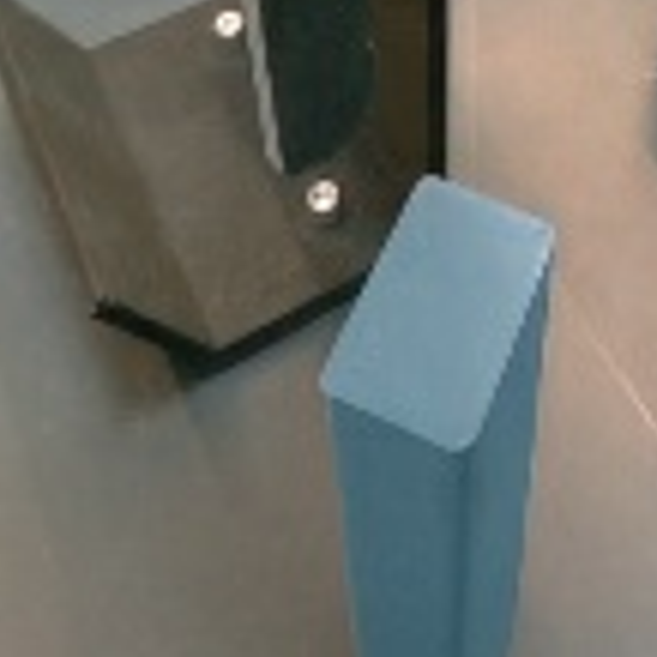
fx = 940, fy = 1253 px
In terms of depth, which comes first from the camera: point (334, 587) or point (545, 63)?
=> point (334, 587)
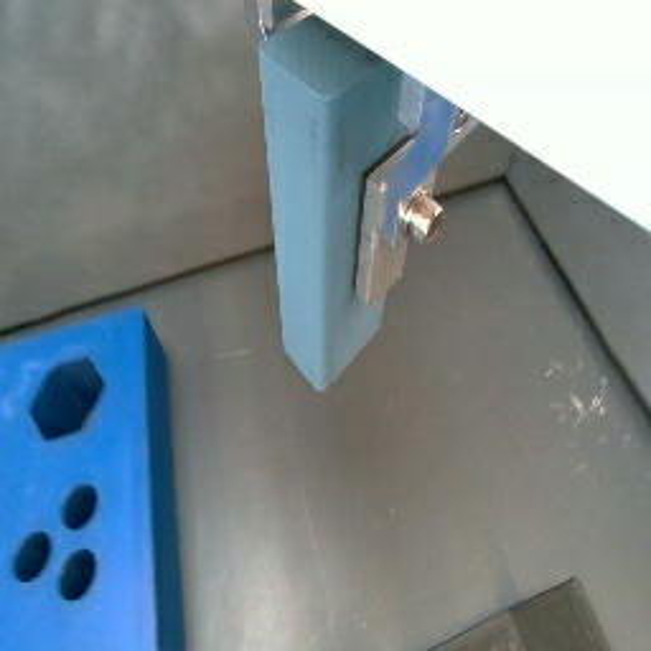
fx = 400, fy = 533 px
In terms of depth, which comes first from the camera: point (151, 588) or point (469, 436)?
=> point (151, 588)
